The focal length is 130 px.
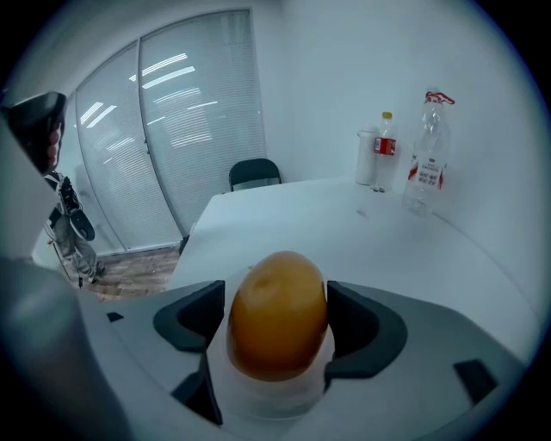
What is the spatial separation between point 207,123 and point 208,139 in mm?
151

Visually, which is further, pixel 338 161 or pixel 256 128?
pixel 256 128

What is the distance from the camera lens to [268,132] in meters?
1.062

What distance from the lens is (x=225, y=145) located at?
1.063 meters

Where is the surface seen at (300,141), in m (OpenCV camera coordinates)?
(0.204, -0.625, 0.948)

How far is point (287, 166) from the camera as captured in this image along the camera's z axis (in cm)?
125.7

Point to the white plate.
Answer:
[258, 401]

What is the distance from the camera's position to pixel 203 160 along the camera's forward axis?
1088 mm

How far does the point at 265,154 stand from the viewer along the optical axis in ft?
3.854

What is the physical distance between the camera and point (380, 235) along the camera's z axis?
219mm

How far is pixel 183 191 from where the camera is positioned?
46.71 inches

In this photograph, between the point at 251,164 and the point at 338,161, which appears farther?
the point at 251,164

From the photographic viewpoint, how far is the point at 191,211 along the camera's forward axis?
4.311ft

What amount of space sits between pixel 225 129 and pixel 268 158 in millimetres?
473

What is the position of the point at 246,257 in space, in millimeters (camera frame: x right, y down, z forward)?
(-49, 64, 213)

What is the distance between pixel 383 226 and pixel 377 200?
0.135 metres

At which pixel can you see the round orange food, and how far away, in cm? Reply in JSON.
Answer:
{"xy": [277, 323], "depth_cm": 5.5}

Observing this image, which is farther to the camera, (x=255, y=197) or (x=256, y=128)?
(x=256, y=128)

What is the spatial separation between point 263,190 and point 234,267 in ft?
0.984
